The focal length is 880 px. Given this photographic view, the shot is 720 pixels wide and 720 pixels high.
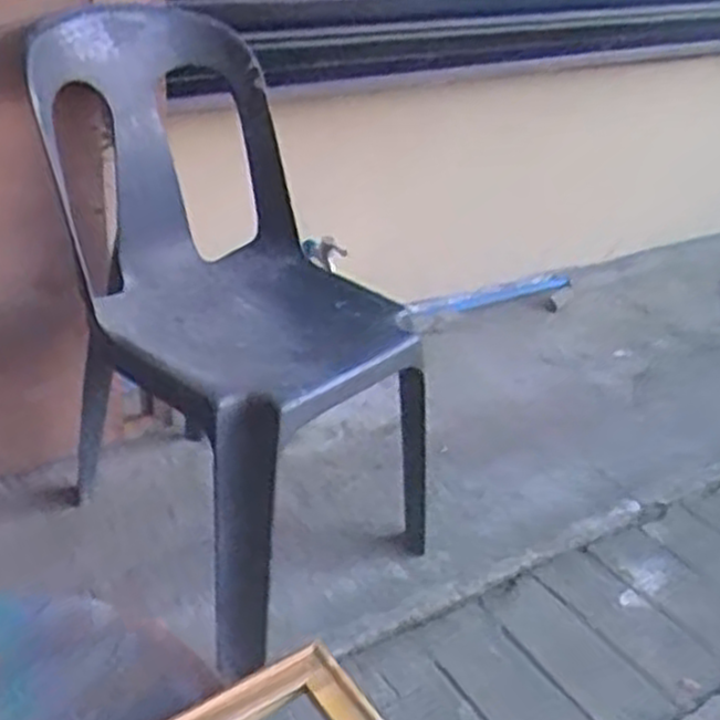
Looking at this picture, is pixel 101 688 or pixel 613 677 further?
pixel 613 677

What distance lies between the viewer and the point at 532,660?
1.271 meters

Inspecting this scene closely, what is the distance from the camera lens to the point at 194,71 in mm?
1283

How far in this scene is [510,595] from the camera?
1365 mm

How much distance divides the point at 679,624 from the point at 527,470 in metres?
0.384

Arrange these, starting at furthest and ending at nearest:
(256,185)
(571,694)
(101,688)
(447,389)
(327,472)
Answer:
(447,389) > (327,472) > (256,185) > (571,694) > (101,688)

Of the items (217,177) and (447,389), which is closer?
(217,177)

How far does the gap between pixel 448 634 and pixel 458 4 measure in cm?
113.6

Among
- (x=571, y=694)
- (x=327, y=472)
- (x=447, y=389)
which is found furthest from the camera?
(x=447, y=389)

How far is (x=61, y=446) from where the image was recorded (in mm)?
1389

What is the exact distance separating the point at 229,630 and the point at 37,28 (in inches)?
31.04

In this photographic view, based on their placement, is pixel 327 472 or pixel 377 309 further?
pixel 327 472

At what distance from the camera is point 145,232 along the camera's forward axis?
1.267m

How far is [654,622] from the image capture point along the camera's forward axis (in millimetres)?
1366

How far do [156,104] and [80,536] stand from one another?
68.6cm

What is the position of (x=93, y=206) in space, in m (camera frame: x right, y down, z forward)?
(-0.405, -0.233, 1.336)

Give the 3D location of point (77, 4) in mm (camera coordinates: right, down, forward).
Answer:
(-371, -467, 1150)

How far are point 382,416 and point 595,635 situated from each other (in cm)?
53.4

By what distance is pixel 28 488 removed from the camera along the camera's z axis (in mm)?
1428

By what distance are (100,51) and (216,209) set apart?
0.281m

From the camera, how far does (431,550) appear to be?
1.423 metres

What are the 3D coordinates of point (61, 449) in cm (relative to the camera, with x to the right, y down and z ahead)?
(-46.7, 14.0, 138.8)

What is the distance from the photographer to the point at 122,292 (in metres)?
1.246
